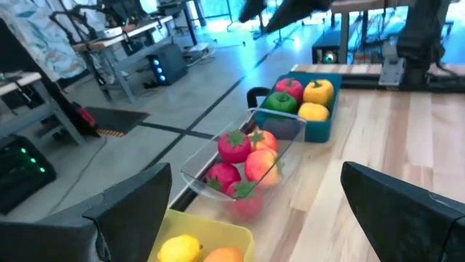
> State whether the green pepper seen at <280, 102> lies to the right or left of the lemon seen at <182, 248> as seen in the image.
right
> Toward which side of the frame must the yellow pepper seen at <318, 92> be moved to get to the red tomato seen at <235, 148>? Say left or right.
left
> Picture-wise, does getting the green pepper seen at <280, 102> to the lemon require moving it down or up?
down
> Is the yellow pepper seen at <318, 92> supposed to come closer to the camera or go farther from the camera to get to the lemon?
closer
